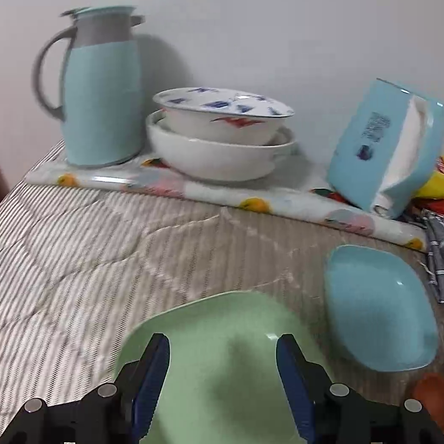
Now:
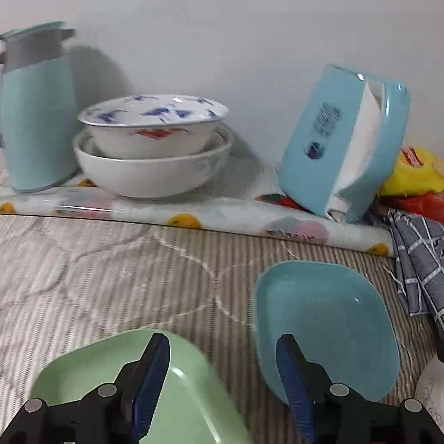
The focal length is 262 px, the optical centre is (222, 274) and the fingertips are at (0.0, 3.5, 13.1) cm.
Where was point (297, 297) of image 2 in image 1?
[355, 278]
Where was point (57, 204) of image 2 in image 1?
[126, 179]
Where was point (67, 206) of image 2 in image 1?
[138, 181]
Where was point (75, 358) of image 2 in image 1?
[157, 324]
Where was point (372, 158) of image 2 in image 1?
[415, 163]
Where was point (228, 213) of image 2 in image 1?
[293, 201]
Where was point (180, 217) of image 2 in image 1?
[252, 201]
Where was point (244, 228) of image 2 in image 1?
[307, 215]
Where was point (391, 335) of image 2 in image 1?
[430, 314]
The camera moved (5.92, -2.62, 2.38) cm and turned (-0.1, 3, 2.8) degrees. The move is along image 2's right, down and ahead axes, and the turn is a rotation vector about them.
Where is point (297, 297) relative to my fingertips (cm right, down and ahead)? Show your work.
Match in image 1: (355, 278)
Lens distortion: too large to triangulate
Estimated depth ≈ 24.9 cm
Right of the camera ≈ 7.3 cm
Down from the camera ≈ 2.3 cm
Offset = (right, down, depth) - fingertips = (7.3, 2.3, 24.9) - (0.0, 3.5, 13.1) = (7.3, -1.2, 11.8) cm
Between the fingers? no
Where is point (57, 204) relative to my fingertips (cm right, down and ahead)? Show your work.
Match in image 1: (126, 179)
Lens distortion: too large to triangulate
Estimated depth ≈ 25.8 cm
Right of the camera ≈ -19.7 cm
Down from the camera ≈ -8.3 cm
Offset = (right, down, depth) - fingertips = (-19.7, -8.3, 25.8) - (0.0, 3.5, 13.1) = (-19.7, -11.8, 12.7) cm
Between the fingers? no
